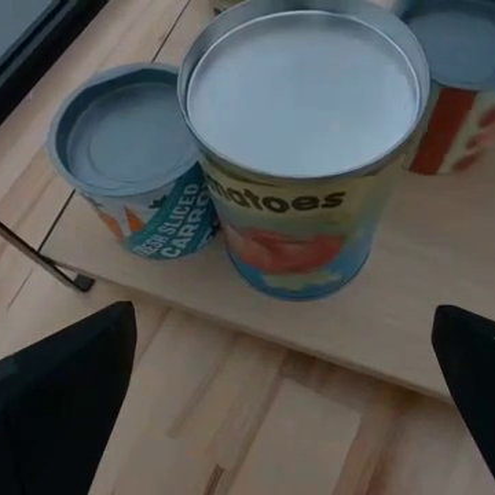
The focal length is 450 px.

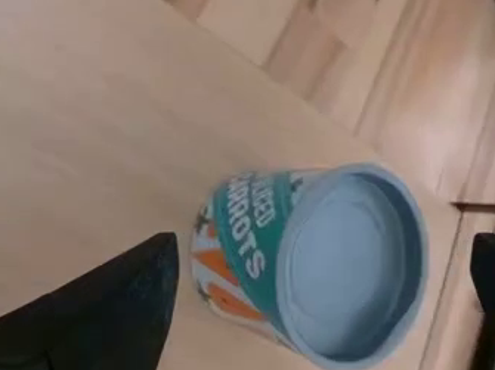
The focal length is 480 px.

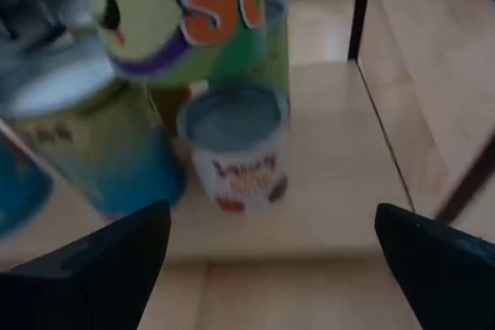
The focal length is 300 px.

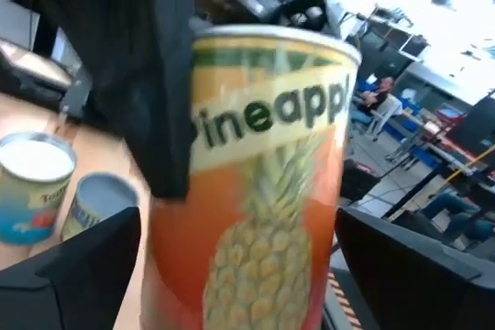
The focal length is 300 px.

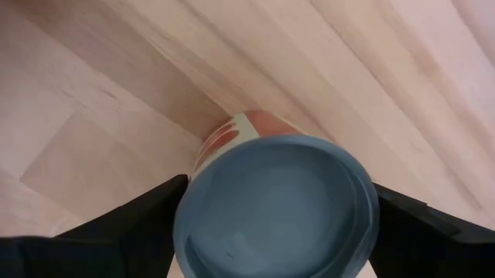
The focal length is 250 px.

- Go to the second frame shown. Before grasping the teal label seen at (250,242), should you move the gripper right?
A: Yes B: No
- B
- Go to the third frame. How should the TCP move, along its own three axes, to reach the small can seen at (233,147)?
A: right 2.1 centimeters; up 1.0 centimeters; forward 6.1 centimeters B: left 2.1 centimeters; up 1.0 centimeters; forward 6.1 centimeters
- B
